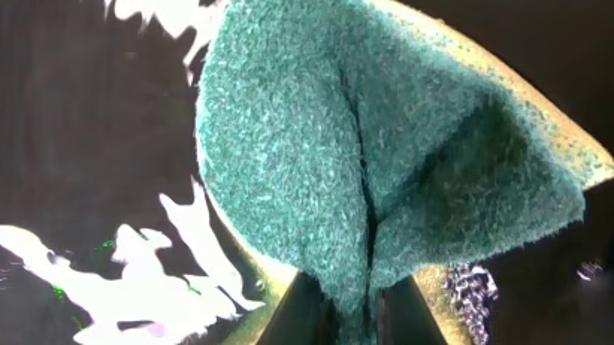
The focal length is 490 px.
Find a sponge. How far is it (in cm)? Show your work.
Location: (383, 172)
Edges: (238, 231), (463, 63)
Size in pixels = √((463 - 238)² + (231 - 63)²) = 281 px
Actual size ≈ 5.6 cm
Distance from the camera = focal length · actual size / size in pixels = 490 · 5.6 / 281 = 9.8 cm
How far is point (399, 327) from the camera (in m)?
0.065
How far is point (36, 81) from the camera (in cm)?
9.9
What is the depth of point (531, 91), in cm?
9.6
